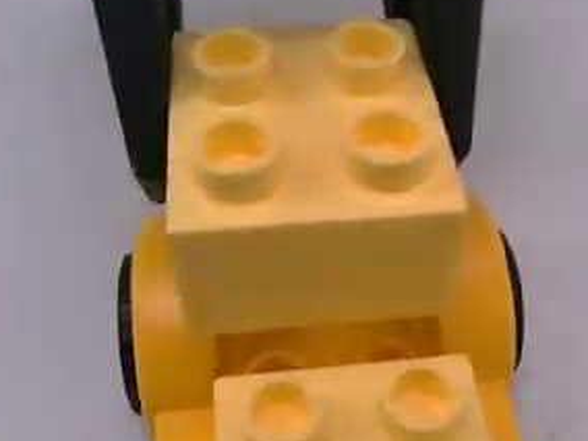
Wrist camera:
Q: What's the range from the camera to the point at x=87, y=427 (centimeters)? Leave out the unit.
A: 14.1
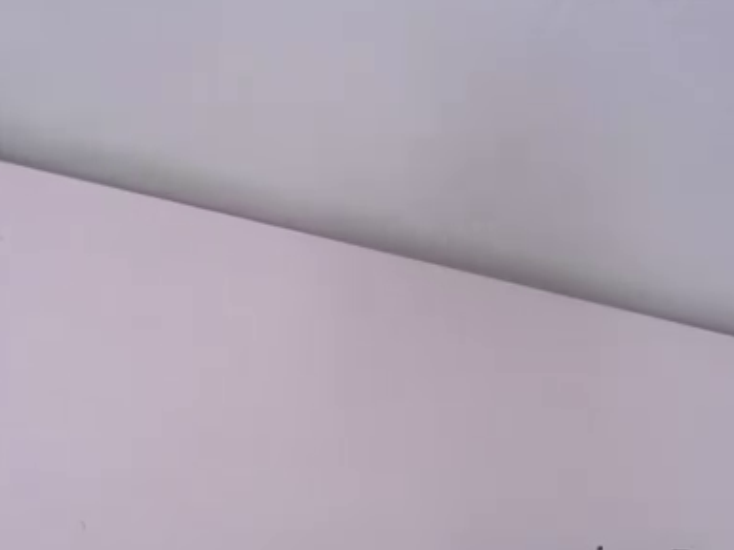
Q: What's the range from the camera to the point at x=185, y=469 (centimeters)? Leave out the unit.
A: 34.8
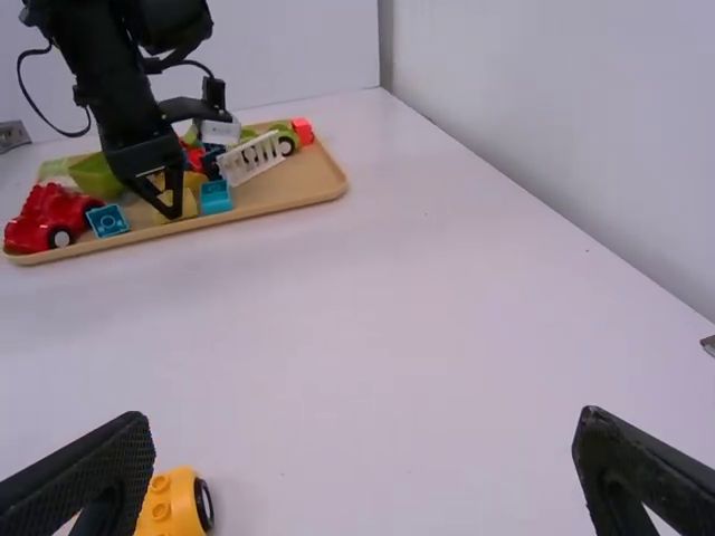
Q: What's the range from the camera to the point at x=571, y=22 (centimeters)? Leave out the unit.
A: 43.9
